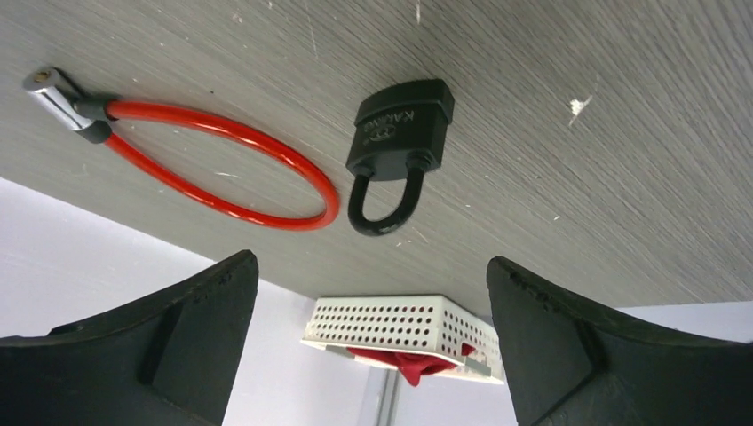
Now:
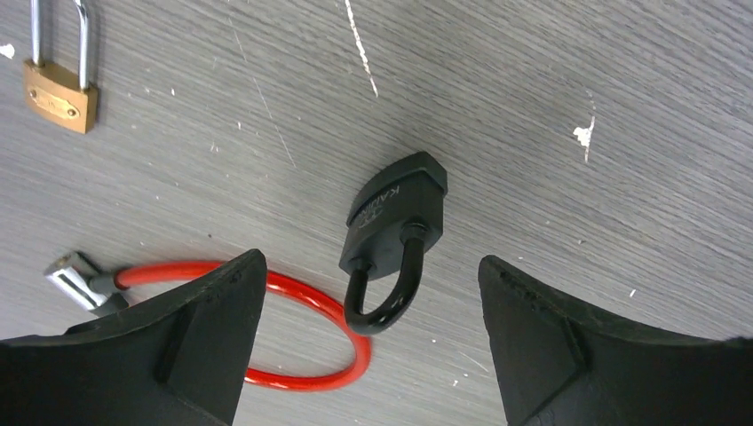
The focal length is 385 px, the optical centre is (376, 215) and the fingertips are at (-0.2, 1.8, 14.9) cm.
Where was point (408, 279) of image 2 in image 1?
[409, 201]
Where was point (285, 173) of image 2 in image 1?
[305, 60]
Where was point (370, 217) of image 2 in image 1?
[382, 134]
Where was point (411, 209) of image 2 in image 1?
[421, 142]
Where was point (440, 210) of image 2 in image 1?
[443, 142]
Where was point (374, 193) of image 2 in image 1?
[388, 108]
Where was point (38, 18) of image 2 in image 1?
out of view
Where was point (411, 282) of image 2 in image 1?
[411, 207]
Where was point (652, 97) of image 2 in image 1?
[642, 95]
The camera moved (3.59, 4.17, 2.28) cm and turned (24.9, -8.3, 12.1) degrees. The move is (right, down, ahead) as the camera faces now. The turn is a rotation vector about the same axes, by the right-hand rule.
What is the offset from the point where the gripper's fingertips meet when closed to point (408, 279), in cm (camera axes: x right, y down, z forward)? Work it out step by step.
Same point in image 1: (409, 201)
Lens distortion: small
Without the rotation = (409, 201) rotated by (-24.9, 8.3, -12.1) degrees = (487, 364)
Disparity in y = 364 − 279 = 85 px
Pixels from centre = 364 − 215 = 149 px
Depth = (focal length × move down − pixels from centre × move ahead) / disparity = (385 × 4.17 − 149 × 2.28) / 85 = (1605.45 − 339.72) / 85 = 1265.73 / 85 = 14.9 cm
Right of the camera = (x − centre x) × depth / focal length = (408 − 376) × 14.9 / 385 = 1.2 cm
Down from the camera = (y − centre y) × depth / focal length = (279 − 215) × 14.9 / 385 = 2.5 cm
From the fingertips = (right, down, depth) − fingertips = (1.2, 2.5, 14.9) − (-0.2, 1.8, 14.9) = (1.4, 0.7, 0.0) cm
Would closing now pinch that exact spot? yes
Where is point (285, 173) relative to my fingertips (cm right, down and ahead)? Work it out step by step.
Same point in image 1: (305, 60)
Lens distortion: small
Without the rotation = (305, 60) rotated by (-24.9, 8.3, -12.1) degrees = (353, 246)
Disparity in y = 246 − 173 = 73 px
Pixels from centre = 246 − 215 = 31 px
Depth = (focal length × move down − pixels from centre × move ahead) / disparity = (385 × 4.17 − 31 × 2.28) / 73 = (1605.45 − 70.68) / 73 = 1534.77 / 73 = 21.0 cm
Right of the camera = (x − centre x) × depth / focal length = (285 − 376) × 21.0 / 385 = -5.0 cm
Down from the camera = (y − centre y) × depth / focal length = (173 − 215) × 21.0 / 385 = -2.3 cm
From the fingertips = (right, down, depth) − fingertips = (-5.0, -2.3, 21.0) − (-0.2, 1.8, 14.9) = (-4.8, -4.1, 6.1) cm
Would closing now pinch that exact spot? no
